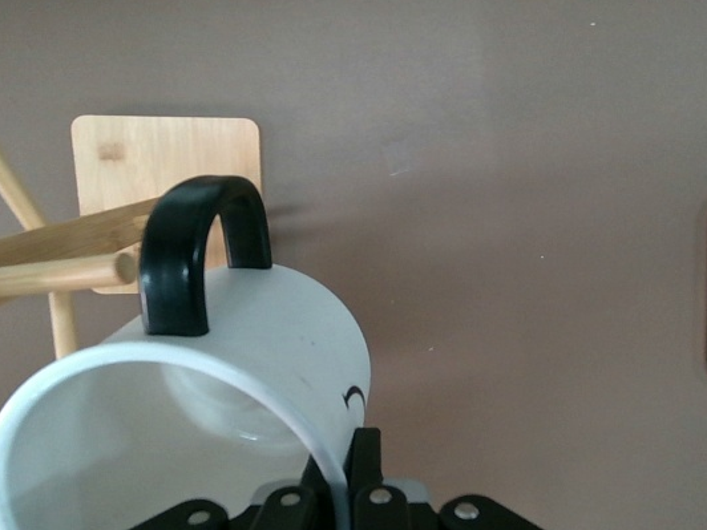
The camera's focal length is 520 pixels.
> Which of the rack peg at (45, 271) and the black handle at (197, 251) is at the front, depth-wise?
black handle
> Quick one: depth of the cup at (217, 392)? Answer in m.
0.214
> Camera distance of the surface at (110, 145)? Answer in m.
0.462
